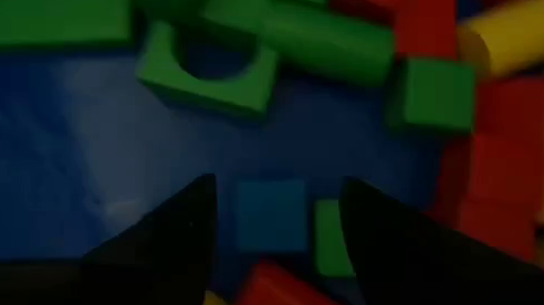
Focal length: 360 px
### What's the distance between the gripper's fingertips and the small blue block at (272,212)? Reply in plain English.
Distance is 4.7 cm.

